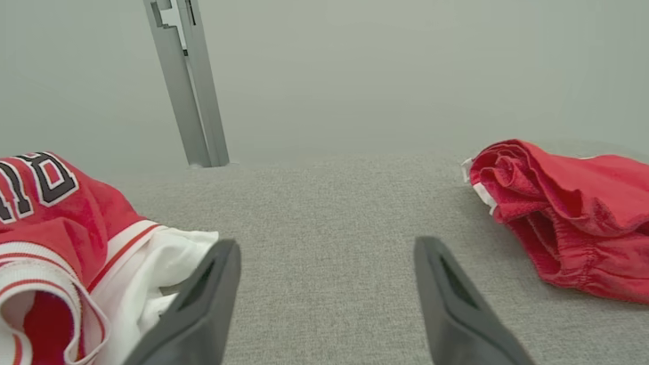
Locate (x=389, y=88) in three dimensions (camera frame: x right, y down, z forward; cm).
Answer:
(10.3, -14.8, 71.9)

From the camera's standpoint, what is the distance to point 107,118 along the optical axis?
73.3 cm

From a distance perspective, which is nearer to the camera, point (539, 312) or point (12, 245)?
point (12, 245)

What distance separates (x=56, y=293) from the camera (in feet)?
0.58

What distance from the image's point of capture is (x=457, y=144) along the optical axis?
0.77 meters

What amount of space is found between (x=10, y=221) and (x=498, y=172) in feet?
0.91

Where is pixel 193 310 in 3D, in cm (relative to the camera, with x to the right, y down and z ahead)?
(-2.5, 2.5, 8.3)

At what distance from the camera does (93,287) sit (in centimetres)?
23.2

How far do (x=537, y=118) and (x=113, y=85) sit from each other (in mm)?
695

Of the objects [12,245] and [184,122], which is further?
[184,122]

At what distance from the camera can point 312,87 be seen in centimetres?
71.5

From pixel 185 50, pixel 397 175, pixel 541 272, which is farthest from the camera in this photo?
pixel 185 50

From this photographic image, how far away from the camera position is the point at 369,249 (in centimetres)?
30.1

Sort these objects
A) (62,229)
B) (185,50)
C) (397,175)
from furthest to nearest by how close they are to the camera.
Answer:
(185,50), (397,175), (62,229)

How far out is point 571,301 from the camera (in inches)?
9.91

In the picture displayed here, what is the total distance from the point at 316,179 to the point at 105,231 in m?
0.19

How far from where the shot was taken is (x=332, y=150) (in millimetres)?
764

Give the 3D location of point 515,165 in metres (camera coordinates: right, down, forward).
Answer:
(0.115, -0.010, 0.269)

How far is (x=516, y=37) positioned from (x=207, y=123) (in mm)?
502

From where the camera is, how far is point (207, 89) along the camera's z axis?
71.1cm

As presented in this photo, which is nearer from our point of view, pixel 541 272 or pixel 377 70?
pixel 541 272

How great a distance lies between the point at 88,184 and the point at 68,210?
33mm

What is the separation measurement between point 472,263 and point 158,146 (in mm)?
621
